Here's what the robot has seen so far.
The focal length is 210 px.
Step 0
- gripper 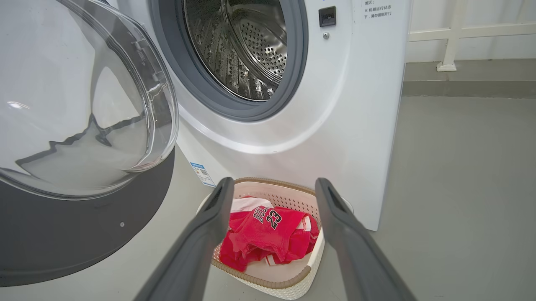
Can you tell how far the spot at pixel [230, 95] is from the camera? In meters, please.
Approximately 0.548m
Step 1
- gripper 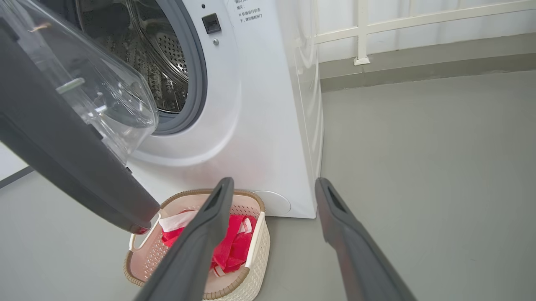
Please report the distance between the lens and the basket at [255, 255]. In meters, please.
Approximately 0.389m
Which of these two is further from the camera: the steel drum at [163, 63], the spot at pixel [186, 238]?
The steel drum at [163, 63]
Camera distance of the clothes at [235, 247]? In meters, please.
Approximately 0.450m
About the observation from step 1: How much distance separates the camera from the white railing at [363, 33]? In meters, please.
Approximately 1.014m
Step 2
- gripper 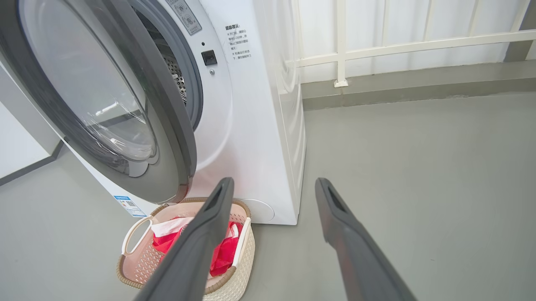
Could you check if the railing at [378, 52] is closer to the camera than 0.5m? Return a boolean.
False
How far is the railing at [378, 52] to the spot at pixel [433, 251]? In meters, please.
Approximately 1.065m
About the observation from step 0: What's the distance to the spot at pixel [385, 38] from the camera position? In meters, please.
Approximately 0.247m
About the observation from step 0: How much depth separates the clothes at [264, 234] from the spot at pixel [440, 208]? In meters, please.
Approximately 0.111m
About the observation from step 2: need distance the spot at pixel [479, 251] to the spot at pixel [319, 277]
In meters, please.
Approximately 0.380m
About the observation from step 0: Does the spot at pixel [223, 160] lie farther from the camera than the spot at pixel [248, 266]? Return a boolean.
True
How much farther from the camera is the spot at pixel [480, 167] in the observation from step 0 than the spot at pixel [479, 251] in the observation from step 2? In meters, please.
0.131m
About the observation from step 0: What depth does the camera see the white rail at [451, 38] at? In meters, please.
Approximately 0.875m
